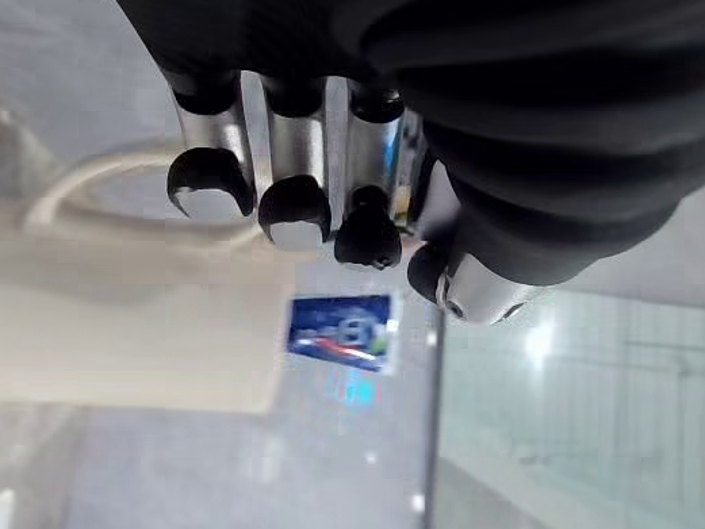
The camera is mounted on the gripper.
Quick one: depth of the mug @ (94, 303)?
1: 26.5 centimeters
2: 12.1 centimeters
2
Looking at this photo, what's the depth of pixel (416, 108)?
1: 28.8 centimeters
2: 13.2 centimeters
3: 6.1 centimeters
3
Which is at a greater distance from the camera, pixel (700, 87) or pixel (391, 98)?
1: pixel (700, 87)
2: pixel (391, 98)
2
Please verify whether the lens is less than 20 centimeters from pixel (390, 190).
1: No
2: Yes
2
